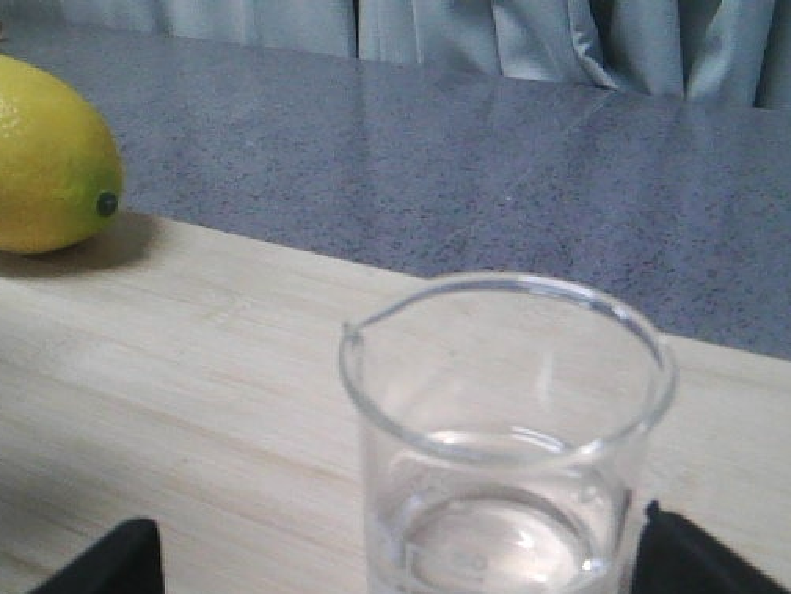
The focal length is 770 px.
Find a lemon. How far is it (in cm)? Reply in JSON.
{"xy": [11, 161], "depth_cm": 24.0}
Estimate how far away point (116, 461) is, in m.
0.19
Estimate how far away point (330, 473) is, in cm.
18.2
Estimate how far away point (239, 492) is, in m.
0.18
